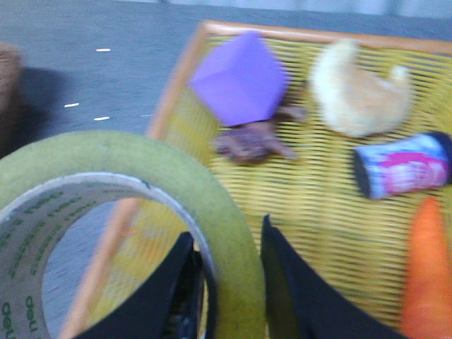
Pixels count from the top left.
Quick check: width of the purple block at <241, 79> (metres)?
Around 0.079 metres across.
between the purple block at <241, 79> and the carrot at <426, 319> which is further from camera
The purple block sits farther back.
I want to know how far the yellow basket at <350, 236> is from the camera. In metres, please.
Roughly 0.311 metres.
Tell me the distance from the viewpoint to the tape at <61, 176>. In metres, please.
Looks like 0.107 metres.
